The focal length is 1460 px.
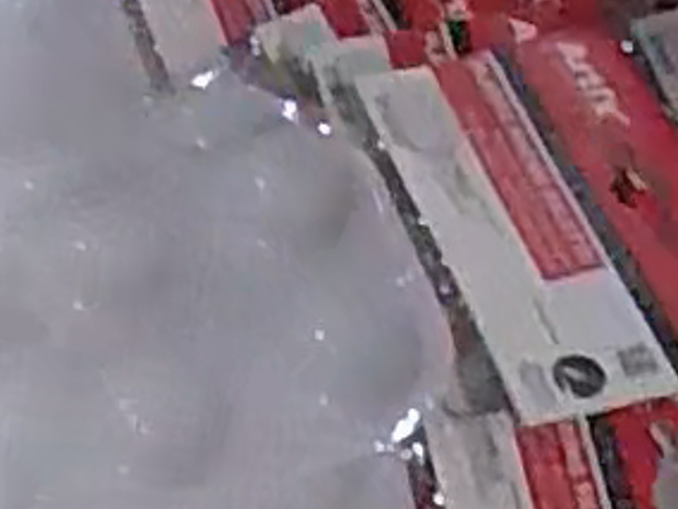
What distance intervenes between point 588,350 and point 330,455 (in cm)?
5.5

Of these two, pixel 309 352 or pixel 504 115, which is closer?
pixel 309 352

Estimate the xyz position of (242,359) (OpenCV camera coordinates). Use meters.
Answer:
(-0.020, 0.021, 0.296)

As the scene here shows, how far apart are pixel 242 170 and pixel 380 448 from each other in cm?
7.6

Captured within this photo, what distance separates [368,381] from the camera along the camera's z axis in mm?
291

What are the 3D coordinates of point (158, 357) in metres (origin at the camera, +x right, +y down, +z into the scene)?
(-0.037, 0.021, 0.300)

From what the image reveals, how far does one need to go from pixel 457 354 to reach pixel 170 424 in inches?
2.31

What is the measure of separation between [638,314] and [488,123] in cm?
5.9

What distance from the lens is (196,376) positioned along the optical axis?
29.5 cm

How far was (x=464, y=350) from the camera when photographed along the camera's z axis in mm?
291

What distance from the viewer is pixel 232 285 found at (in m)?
0.31

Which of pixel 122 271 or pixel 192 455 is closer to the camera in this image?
pixel 192 455

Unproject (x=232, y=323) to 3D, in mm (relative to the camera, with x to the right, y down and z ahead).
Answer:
(-22, 14, 302)

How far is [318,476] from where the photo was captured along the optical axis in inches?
11.23

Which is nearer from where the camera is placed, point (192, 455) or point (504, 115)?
point (192, 455)

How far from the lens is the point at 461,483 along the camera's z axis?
0.29 meters

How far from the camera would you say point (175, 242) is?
0.32m

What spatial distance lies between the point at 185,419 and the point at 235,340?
0.065 ft

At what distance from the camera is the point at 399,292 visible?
11.75 inches

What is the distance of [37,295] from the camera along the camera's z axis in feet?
1.04

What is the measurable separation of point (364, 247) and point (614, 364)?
0.06 metres
